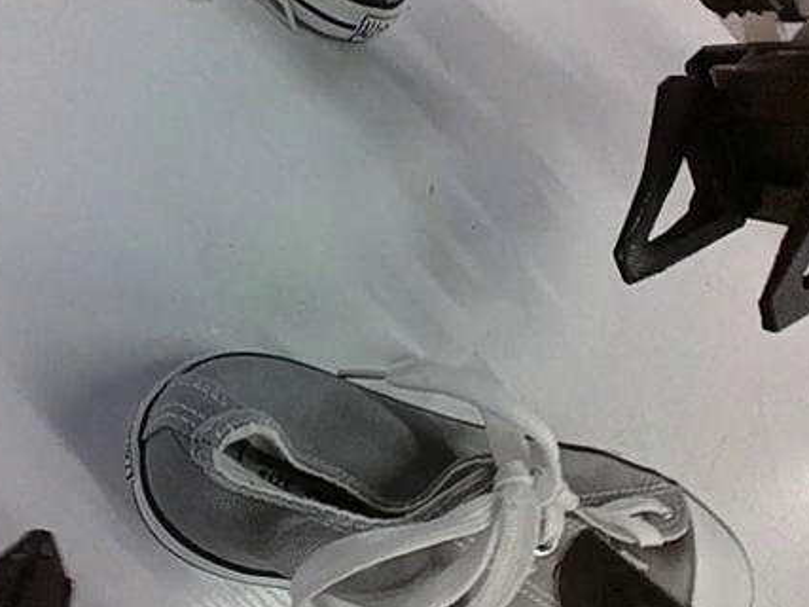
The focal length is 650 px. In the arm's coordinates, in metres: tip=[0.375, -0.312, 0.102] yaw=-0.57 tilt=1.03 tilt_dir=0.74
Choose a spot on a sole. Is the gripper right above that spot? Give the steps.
Sole: pixel (324, 12)
Going straight down, the gripper lands at: (214, 568)
Offset right in the image: about 0.032 m
Offset up in the image: about 0.224 m
Image right, in the arm's axes = (cos(yaw), sin(yaw)) = (cos(-0.57), sin(-0.57)) = (0.842, -0.540)
Image up, in the arm's axes = (-sin(yaw), cos(yaw)) = (0.540, 0.842)
Move = offset right * image right + offset up * image up = 0.032 * (0.842, -0.540) + 0.224 * (0.540, 0.842) = (0.148, 0.171) m
Goal = tip + move = (0.375, -0.312) + (0.148, 0.171) = (0.523, -0.141) m
Distance to move = sqrt(0.148^2 + 0.171^2) = 0.226 m
Lined up (within 0.02 m)? 0.226 >= 0.02, so no
